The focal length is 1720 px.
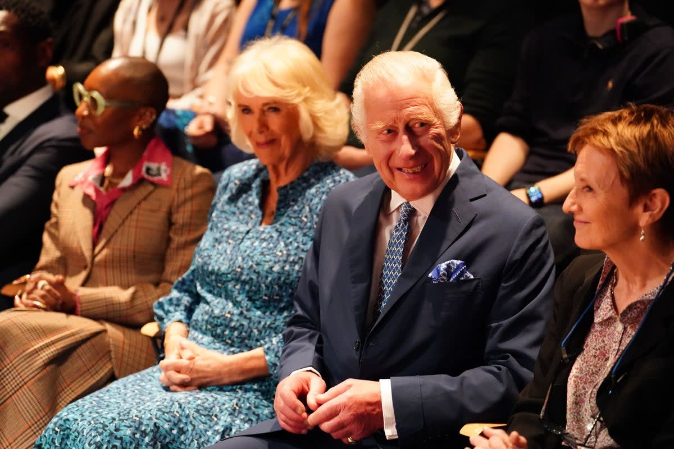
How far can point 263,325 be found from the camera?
18.7 feet

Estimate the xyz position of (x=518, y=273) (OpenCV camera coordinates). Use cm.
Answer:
(47, 13, 445)

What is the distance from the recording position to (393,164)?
4.68m

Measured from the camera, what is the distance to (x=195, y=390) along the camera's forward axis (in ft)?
18.2

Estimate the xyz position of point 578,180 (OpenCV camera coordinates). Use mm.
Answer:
(557, -102, 3961)

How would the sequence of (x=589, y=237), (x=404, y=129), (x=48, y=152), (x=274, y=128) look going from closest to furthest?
(x=589, y=237), (x=404, y=129), (x=274, y=128), (x=48, y=152)

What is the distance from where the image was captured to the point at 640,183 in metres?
3.74

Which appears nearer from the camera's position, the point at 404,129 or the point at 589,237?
the point at 589,237

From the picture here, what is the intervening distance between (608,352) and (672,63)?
2357mm

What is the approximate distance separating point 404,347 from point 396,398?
23cm

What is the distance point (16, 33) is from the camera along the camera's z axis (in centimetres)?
822

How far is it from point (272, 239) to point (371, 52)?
6.81ft

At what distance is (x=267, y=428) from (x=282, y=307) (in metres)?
0.96

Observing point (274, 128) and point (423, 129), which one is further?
point (274, 128)

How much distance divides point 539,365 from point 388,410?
1.49ft

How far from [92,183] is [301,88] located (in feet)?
4.40

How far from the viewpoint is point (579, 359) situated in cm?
396

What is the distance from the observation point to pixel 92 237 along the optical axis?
681 centimetres

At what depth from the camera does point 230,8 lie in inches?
355

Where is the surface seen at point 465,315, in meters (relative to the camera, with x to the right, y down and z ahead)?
(0.33, 0.24, 4.48)

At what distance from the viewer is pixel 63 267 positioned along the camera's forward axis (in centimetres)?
702

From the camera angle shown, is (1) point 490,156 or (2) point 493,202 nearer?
(2) point 493,202

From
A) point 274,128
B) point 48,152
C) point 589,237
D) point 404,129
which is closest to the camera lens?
point 589,237
